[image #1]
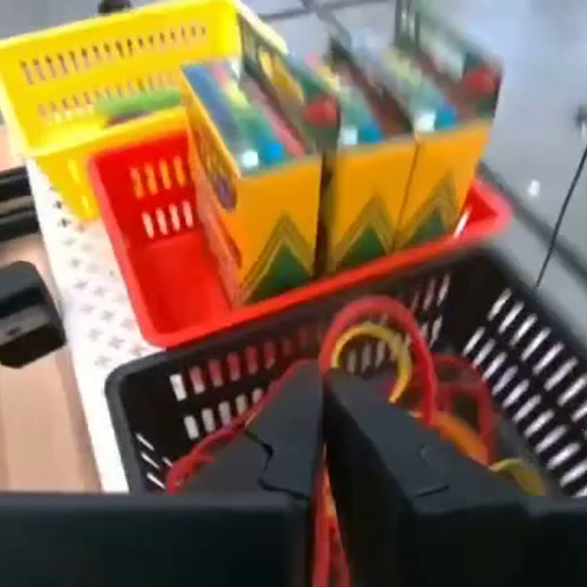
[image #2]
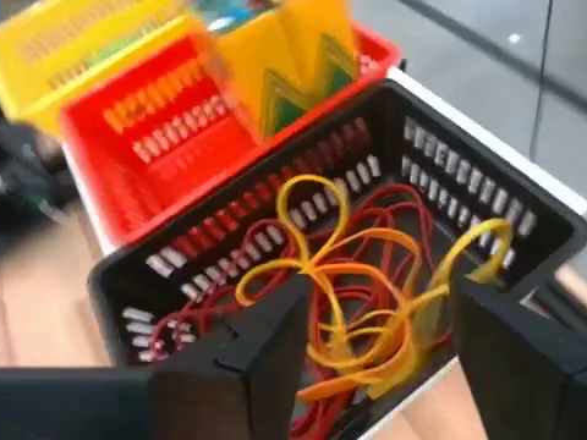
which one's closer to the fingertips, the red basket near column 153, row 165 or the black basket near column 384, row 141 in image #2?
the black basket

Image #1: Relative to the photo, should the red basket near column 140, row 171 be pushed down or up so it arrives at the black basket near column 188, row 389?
down

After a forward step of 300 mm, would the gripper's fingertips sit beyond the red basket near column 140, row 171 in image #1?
yes

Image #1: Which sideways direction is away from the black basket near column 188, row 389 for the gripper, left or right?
right

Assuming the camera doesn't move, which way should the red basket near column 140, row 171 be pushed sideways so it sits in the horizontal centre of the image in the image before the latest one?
right

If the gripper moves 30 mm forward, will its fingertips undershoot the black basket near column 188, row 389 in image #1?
yes

